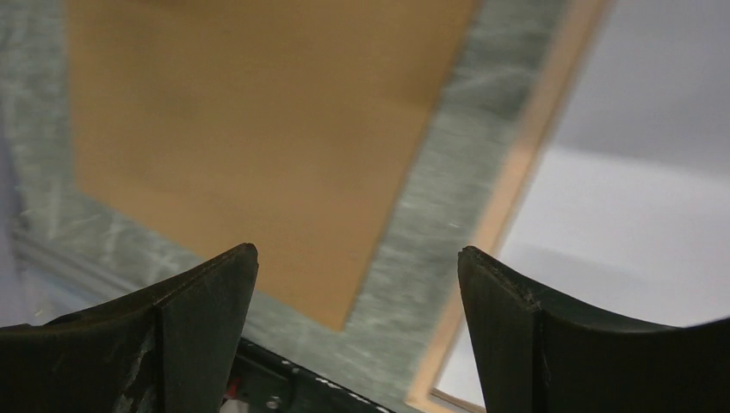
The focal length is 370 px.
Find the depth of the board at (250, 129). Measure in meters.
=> It's about 0.278 meters away.
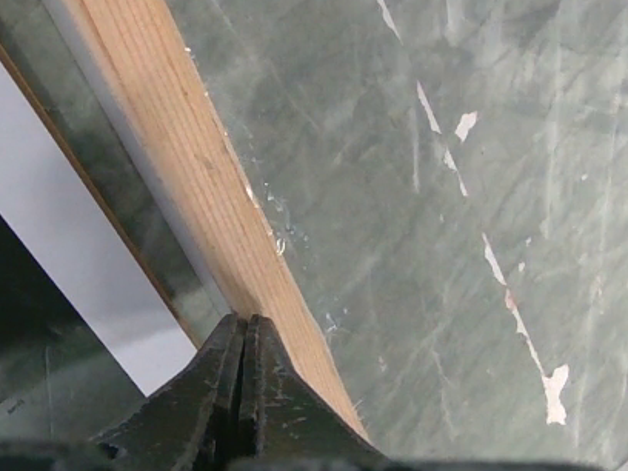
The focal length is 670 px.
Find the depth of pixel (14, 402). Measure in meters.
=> It's about 0.143 meters away.
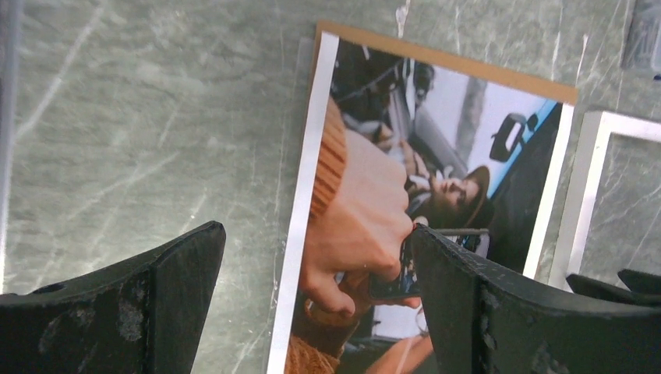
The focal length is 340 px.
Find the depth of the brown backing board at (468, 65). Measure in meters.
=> It's about 0.326 meters away.
